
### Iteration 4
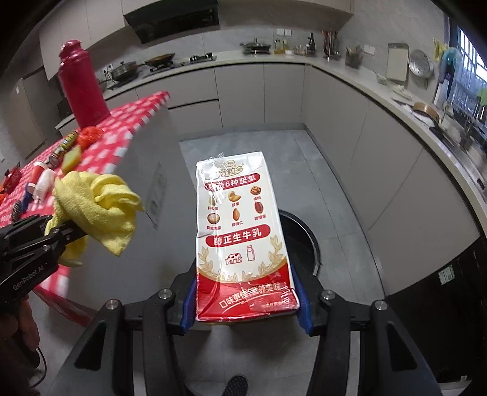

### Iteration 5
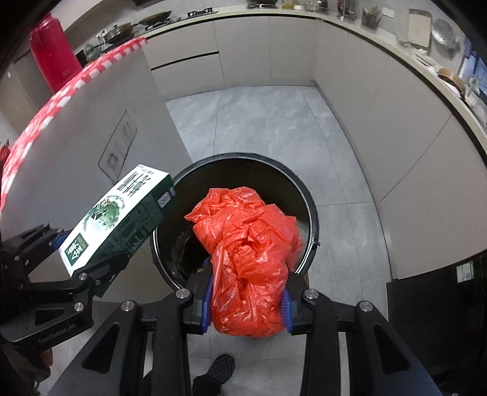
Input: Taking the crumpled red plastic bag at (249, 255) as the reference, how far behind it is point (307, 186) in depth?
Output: The front-to-back separation from the crumpled red plastic bag at (249, 255) back to point (307, 186) is 93.0 centimetres.
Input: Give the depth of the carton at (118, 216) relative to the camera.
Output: From the lens, the carton at (118, 216) is about 12.5 centimetres away.
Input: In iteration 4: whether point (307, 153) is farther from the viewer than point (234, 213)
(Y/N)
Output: Y
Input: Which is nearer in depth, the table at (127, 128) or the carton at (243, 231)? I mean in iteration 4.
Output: Of the carton at (243, 231) and the table at (127, 128), the one nearer the lens is the carton.
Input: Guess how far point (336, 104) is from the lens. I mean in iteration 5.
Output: Seen from the camera, point (336, 104) lies at a depth of 113.5 centimetres.
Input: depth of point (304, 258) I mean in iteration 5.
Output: Point (304, 258) appears at a camera distance of 21.6 centimetres.
